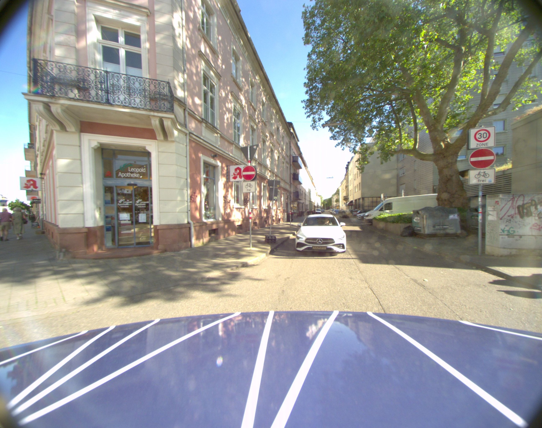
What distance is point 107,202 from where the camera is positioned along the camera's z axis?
696cm

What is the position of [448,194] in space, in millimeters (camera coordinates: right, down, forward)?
(11994, -1457, 12926)

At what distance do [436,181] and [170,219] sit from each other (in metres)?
28.7

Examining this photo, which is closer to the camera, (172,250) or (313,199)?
(172,250)

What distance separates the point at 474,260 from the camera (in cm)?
614

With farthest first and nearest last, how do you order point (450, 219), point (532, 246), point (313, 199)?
point (313, 199) > point (450, 219) > point (532, 246)

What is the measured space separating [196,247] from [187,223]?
1062 mm

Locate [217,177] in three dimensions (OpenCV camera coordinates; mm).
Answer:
(-2592, -1849, 9060)

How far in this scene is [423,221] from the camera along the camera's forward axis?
9909 mm

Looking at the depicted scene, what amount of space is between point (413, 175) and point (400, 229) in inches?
891

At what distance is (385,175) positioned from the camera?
35.0m

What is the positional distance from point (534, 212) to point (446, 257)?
8.35 ft

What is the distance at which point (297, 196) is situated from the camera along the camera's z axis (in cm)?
2901

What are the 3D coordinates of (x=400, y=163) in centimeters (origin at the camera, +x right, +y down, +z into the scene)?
(2255, -931, 3344)

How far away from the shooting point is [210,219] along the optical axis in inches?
357

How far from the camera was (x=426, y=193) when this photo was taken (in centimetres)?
2491

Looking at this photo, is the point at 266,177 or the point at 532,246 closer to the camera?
the point at 532,246

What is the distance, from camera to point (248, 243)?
9.07m

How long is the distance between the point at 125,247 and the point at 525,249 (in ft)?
44.2

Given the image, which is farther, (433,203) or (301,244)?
(433,203)

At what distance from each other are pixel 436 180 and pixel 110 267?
30.5m

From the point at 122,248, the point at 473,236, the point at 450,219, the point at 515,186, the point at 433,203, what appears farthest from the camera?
the point at 433,203

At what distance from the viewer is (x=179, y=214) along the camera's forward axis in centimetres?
655
